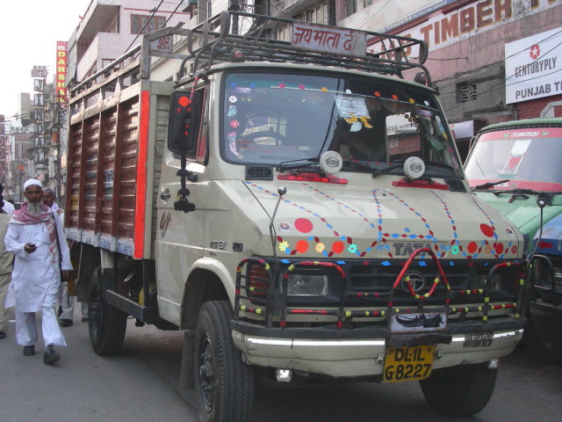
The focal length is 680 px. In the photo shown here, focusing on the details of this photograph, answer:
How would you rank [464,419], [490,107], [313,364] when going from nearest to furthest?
[313,364]
[464,419]
[490,107]

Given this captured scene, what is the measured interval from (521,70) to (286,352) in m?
11.8

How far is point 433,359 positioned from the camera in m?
4.05

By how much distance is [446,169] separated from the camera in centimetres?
515

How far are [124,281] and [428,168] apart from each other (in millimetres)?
3269

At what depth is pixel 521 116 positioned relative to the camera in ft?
46.3

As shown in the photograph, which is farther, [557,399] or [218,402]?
[557,399]

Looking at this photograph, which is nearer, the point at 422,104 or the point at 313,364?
the point at 313,364

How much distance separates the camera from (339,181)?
453 centimetres

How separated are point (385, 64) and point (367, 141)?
140 cm

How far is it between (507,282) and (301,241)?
59.2 inches

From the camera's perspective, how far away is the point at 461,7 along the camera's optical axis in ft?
51.0

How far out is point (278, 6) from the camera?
78.0ft

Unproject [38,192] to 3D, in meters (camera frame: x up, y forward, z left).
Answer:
(0.19, 7.00, 2.51)

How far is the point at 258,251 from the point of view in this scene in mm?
3801

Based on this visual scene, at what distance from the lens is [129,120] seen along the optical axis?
6.13 m

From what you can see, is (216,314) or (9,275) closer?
(216,314)

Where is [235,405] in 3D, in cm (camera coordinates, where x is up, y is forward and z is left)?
(-114, 397, 26)

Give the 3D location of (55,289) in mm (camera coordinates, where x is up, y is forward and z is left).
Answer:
(-805, 6941, 2306)

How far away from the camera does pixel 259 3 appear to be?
82.6ft

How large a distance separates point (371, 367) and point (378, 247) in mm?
684

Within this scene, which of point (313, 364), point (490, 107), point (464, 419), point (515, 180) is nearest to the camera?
point (313, 364)

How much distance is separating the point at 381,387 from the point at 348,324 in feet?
7.57
